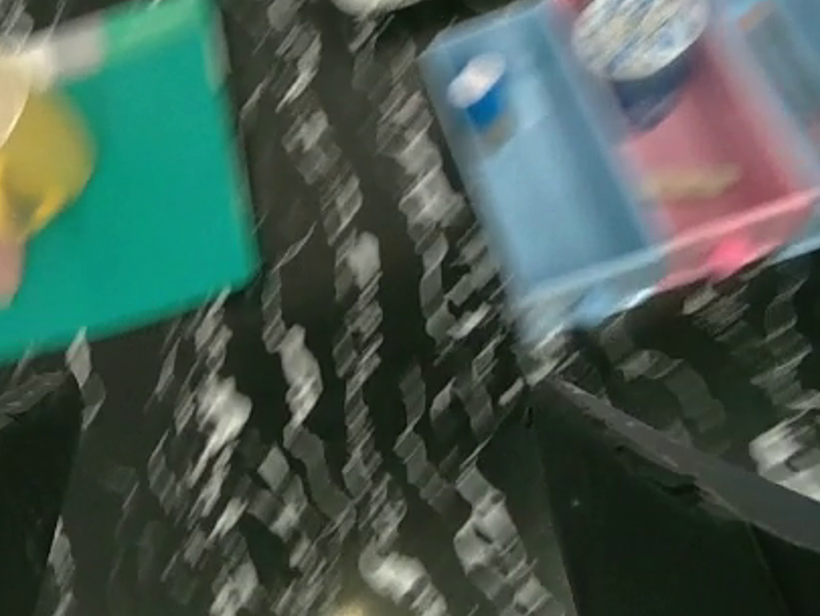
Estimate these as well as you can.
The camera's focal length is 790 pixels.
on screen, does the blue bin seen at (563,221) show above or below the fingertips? Above
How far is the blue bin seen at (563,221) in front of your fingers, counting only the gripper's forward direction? ~256 mm
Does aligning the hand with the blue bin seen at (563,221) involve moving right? Yes
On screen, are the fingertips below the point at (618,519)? No
